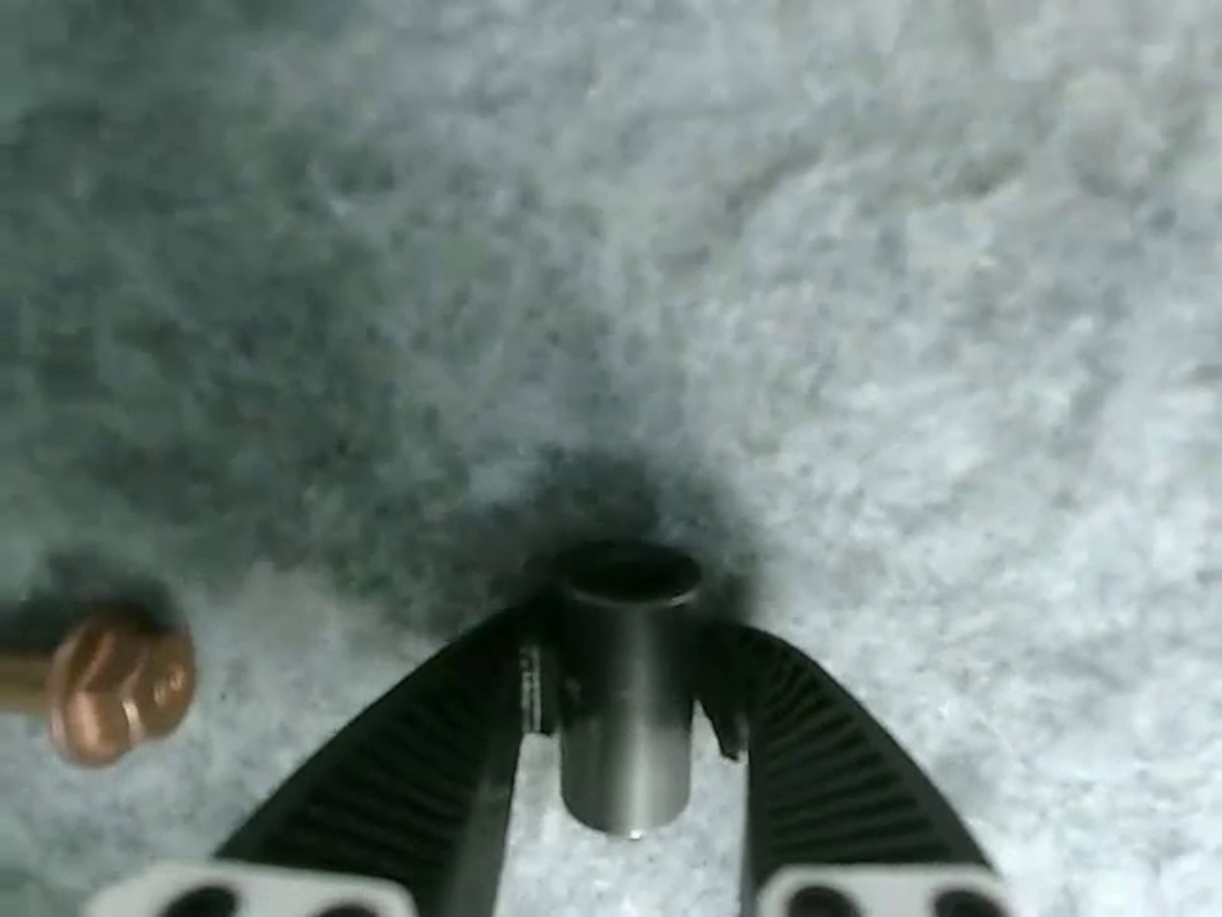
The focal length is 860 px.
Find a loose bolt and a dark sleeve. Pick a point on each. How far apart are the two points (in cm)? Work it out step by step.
Loose bolt: pixel (105, 681), depth ≈ 10.7 cm
Dark sleeve: pixel (629, 751), depth ≈ 10.8 cm
Offset across the image ≈ 6.6 cm
Depth offset = 10.8 − 10.7 = 0.1 cm
Straight-line distance = √(offset across the image² + depth offset²) = √(6.6² + 0.1²) = 6.6 cm
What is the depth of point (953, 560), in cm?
10.5
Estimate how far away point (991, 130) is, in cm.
8.8
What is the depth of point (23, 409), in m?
0.101
